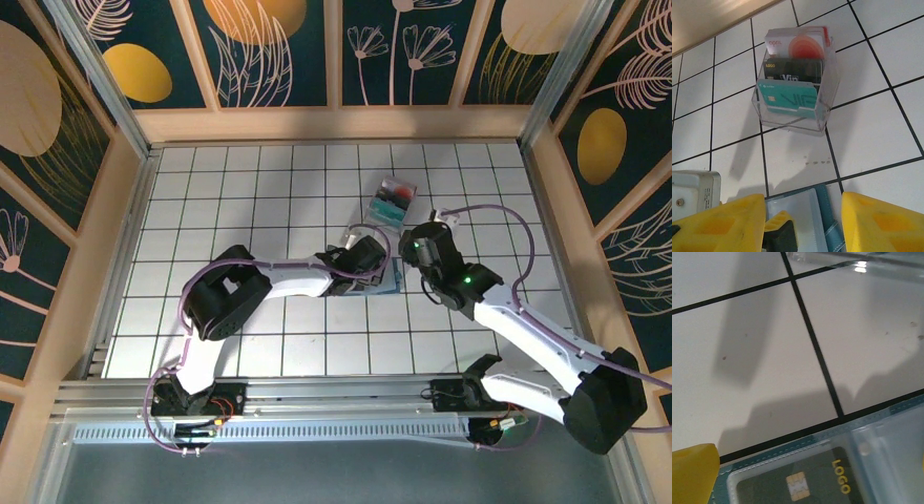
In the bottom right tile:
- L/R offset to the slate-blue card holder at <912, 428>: Right 5 centimetres.
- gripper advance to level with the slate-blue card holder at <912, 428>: 2 centimetres.
